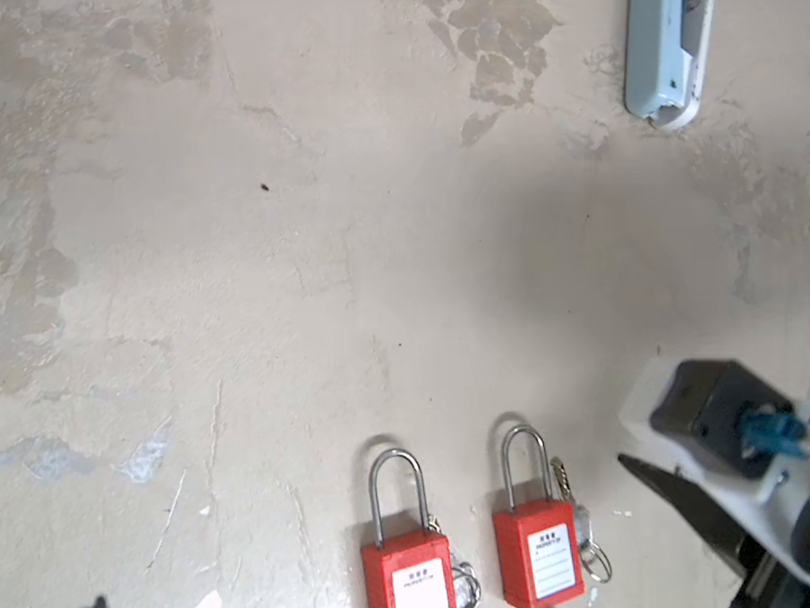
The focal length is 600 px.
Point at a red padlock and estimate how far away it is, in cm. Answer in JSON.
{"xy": [411, 587], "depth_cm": 27.9}
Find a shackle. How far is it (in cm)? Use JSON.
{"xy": [393, 453], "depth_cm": 30.4}
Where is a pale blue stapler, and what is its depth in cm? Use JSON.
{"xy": [668, 5], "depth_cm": 39.1}
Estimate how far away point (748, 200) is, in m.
0.449
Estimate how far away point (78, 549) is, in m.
0.245
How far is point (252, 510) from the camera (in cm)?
27.5
